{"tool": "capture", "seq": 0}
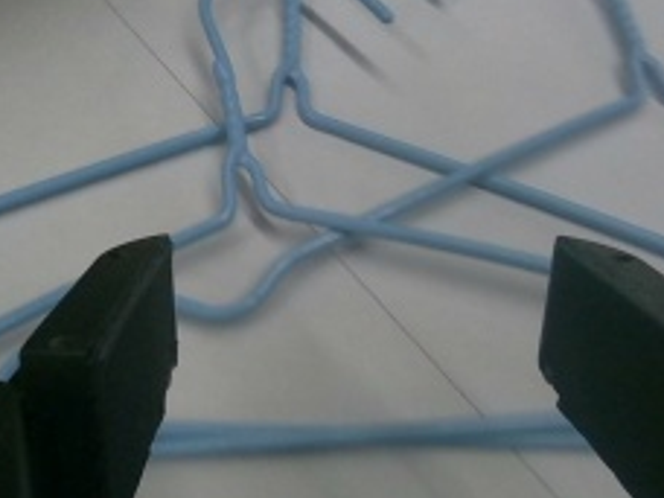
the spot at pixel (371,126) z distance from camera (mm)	206
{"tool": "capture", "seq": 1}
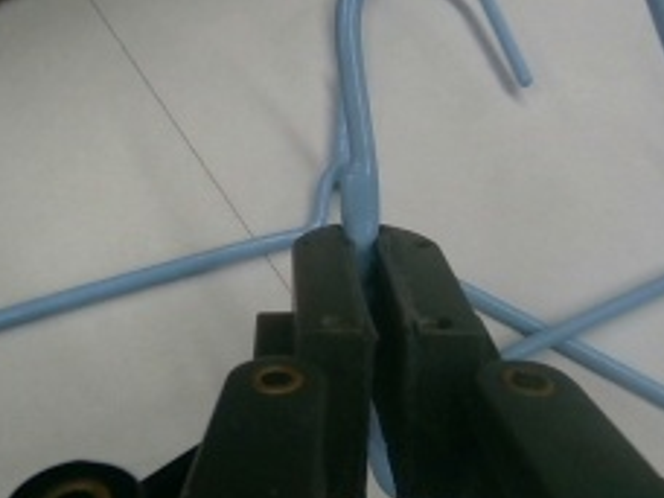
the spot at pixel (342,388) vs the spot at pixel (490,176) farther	spot at pixel (490,176)
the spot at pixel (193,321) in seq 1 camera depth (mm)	166
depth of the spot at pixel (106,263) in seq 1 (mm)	169
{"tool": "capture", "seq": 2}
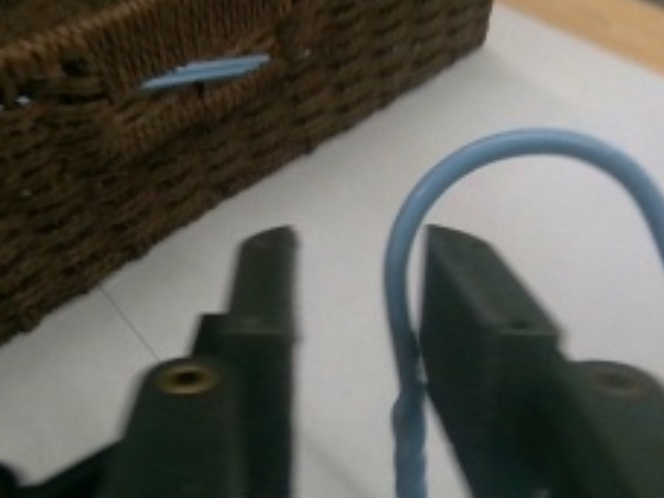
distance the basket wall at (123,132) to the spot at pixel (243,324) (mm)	170
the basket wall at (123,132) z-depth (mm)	227
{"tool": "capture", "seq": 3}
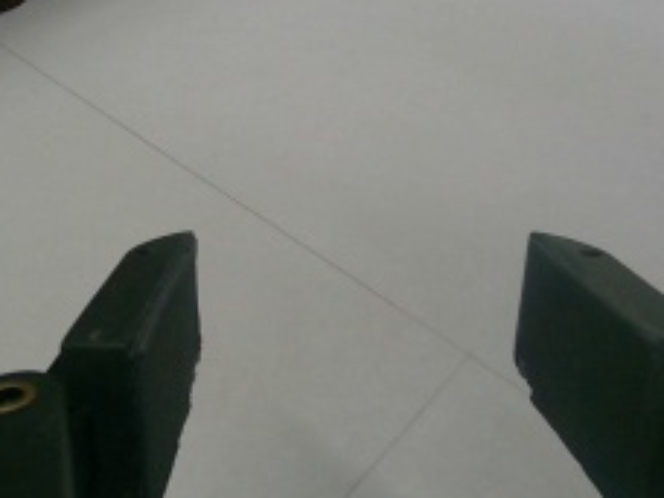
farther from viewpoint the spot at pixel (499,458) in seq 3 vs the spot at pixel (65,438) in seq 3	spot at pixel (499,458) in seq 3
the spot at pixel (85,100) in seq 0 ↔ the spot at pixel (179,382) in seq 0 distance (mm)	104
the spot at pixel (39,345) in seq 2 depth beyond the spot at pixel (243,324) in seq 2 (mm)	171
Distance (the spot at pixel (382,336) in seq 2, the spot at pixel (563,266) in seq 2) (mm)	84
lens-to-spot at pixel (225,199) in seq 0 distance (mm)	191
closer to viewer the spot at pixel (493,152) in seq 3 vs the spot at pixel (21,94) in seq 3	spot at pixel (493,152) in seq 3
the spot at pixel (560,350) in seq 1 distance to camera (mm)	172
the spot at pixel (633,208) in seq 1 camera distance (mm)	189
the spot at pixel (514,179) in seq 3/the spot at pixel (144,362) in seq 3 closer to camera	spot at pixel (144,362) in seq 3
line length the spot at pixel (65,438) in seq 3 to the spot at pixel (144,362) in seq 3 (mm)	13
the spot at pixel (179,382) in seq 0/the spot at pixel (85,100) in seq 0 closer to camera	spot at pixel (179,382) in seq 0
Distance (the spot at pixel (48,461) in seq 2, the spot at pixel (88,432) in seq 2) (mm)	16
